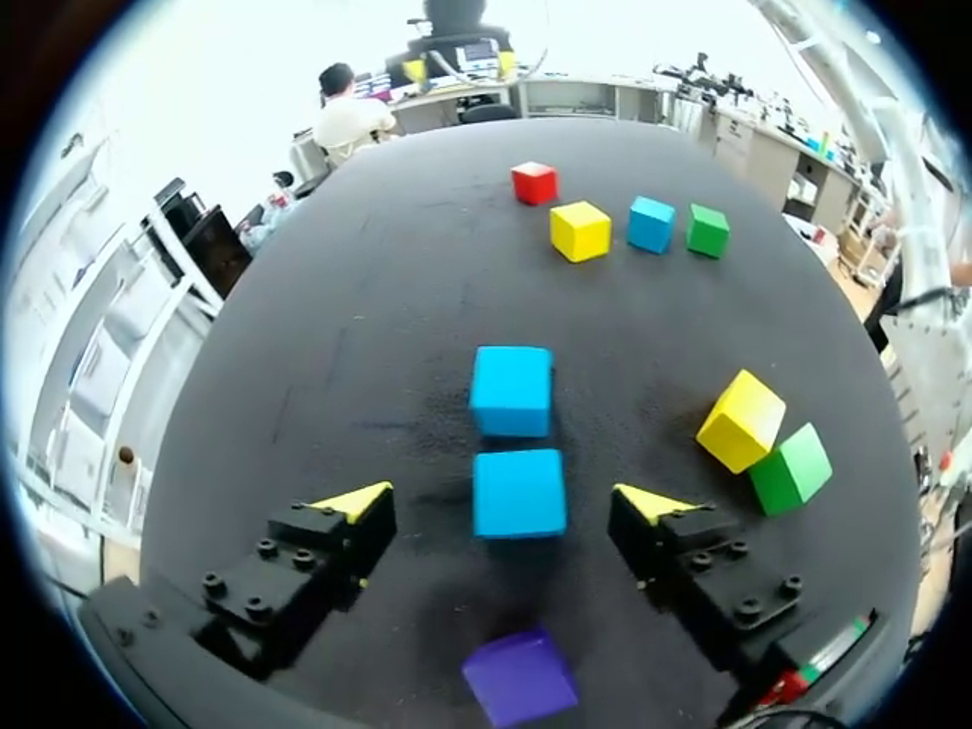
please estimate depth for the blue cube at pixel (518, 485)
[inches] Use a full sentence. The blue cube at pixel (518, 485) lies at roughly 4.2 inches from the camera.
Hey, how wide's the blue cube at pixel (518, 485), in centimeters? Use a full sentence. The real-world width of the blue cube at pixel (518, 485) is close to 3.1 centimeters.
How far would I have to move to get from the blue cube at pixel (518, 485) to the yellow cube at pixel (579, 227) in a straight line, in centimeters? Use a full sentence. As the crow flies, the blue cube at pixel (518, 485) to the yellow cube at pixel (579, 227) is 16.4 centimeters.
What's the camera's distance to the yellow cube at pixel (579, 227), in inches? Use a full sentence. The yellow cube at pixel (579, 227) lies at roughly 7.5 inches from the camera.
